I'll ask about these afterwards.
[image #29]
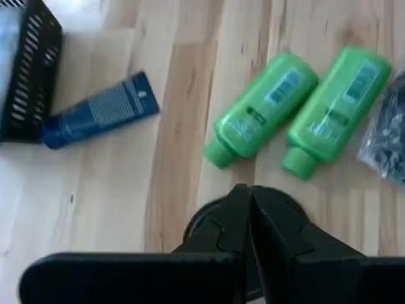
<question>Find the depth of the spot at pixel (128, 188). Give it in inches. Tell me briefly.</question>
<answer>10 in.</answer>
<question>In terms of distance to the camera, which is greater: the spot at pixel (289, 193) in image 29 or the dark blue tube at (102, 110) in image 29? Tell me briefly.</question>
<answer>the dark blue tube at (102, 110) in image 29</answer>
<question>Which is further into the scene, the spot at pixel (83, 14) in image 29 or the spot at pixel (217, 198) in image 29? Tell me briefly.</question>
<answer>The spot at pixel (83, 14) in image 29, it's more distant.</answer>
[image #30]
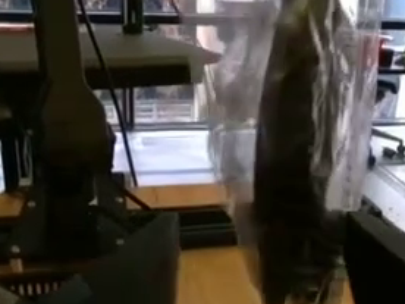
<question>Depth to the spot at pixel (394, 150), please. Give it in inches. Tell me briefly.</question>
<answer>Looks like 127 in.</answer>
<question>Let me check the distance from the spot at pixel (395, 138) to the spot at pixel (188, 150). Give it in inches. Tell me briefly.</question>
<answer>The distance is about 58 in.</answer>
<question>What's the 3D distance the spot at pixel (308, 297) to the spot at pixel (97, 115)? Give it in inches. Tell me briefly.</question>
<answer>Around 16 in.</answer>
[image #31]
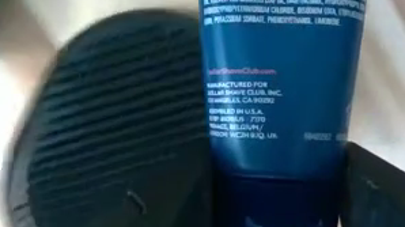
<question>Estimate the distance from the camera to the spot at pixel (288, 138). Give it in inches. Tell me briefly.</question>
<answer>I'd estimate 3 in.</answer>
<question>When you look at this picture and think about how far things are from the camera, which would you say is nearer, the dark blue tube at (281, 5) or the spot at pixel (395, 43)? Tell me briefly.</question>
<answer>It's the dark blue tube at (281, 5).</answer>
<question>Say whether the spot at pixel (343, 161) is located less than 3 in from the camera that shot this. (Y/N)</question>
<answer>N</answer>
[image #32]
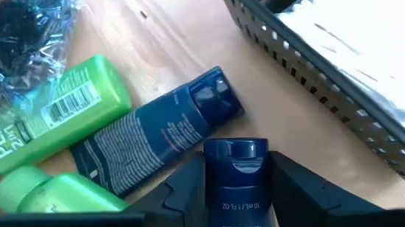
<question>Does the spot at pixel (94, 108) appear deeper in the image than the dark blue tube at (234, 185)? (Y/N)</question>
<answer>Y</answer>
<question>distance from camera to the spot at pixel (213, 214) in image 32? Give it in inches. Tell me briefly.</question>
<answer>3 in.</answer>
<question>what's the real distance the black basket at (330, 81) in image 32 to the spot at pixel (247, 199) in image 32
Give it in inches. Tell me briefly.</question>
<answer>approx 2 in</answer>
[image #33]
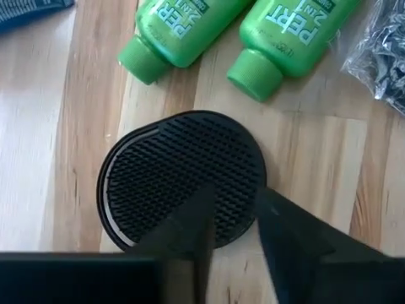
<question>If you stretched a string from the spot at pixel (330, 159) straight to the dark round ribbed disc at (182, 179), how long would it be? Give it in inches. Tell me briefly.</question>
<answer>About 3 in.</answer>
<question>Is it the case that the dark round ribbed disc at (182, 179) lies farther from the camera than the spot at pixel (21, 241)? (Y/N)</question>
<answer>N</answer>
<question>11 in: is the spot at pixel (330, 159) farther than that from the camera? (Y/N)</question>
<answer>N</answer>
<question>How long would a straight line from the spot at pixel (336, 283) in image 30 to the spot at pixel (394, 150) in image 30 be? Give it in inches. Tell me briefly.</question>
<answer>Around 133 in, point to point.</answer>
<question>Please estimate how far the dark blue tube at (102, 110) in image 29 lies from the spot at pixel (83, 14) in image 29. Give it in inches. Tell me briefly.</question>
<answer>Somewhere around 5 in.</answer>
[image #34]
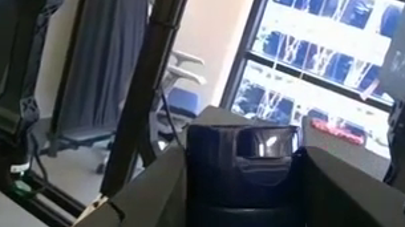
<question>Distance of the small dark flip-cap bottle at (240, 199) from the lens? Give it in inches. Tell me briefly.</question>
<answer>4 in.</answer>
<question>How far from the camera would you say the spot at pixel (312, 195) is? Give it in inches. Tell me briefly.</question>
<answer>Depth: 4 in.</answer>
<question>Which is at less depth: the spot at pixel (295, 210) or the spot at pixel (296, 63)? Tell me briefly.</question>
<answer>The spot at pixel (295, 210) is nearer.</answer>
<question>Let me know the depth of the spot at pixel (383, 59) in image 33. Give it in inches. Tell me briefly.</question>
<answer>Roughly 5 in.</answer>
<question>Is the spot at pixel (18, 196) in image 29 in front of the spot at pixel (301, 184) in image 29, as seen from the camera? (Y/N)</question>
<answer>N</answer>
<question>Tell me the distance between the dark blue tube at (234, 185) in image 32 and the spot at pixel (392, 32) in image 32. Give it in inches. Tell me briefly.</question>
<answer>approx 4 in</answer>
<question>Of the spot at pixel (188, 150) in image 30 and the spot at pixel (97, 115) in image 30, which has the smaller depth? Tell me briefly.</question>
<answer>Closer: the spot at pixel (97, 115) in image 30</answer>
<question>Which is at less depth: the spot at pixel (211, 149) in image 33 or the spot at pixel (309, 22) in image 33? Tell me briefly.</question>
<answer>The spot at pixel (309, 22) in image 33, I think.</answer>
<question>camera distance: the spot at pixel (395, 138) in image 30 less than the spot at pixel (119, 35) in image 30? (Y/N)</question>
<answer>N</answer>
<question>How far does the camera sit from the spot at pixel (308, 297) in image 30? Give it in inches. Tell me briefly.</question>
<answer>Its depth is about 4 in.</answer>
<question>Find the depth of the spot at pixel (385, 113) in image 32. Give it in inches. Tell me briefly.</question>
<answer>About 3 in from the camera.</answer>
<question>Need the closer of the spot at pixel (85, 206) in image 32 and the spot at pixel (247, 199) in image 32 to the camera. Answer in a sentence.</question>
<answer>The spot at pixel (247, 199) in image 32 is nearer the lens.</answer>
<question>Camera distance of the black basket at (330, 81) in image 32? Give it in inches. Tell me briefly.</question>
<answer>Somewhere near 4 in.</answer>
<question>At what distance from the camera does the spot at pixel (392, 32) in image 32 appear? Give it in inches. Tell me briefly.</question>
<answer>Around 4 in.</answer>
